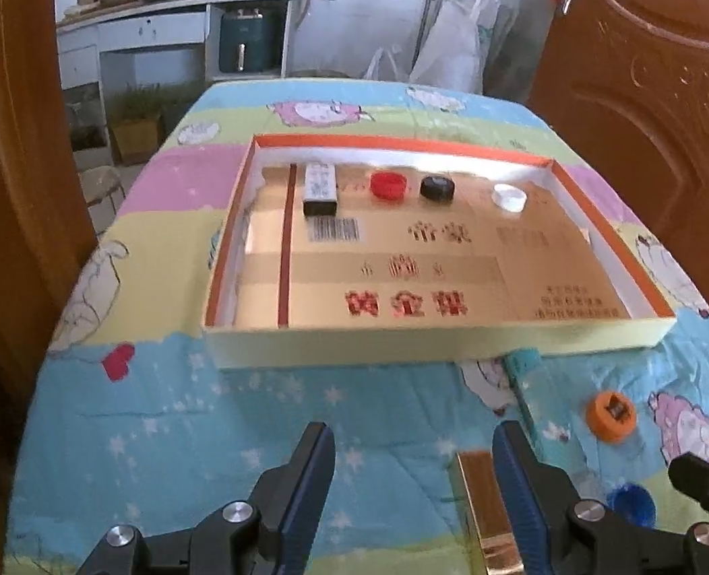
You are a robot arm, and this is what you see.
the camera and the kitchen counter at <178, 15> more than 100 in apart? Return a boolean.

False

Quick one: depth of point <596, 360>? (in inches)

9.1 in

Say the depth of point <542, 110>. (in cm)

97.6 cm

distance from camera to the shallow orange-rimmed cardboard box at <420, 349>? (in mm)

213 mm

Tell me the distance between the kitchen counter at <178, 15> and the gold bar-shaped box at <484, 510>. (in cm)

177.6 cm

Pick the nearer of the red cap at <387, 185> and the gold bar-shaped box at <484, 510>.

The gold bar-shaped box

